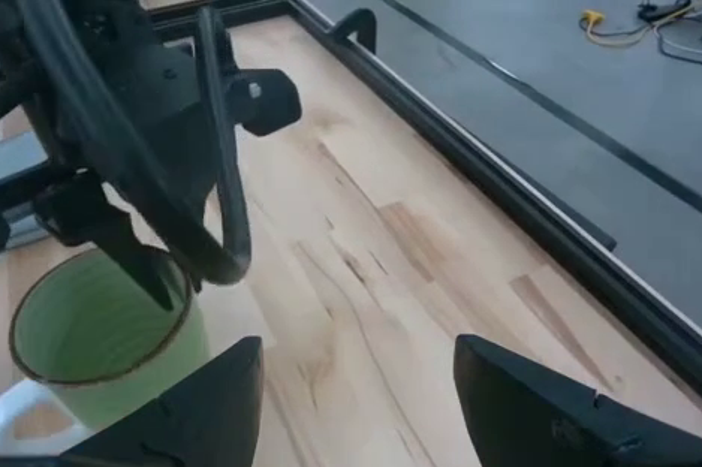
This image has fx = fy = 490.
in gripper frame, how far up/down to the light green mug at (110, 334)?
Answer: 7.5 cm down.
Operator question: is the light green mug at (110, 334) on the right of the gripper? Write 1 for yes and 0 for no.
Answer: 0
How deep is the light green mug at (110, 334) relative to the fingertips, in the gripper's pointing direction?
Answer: Approx. 14.8 cm.
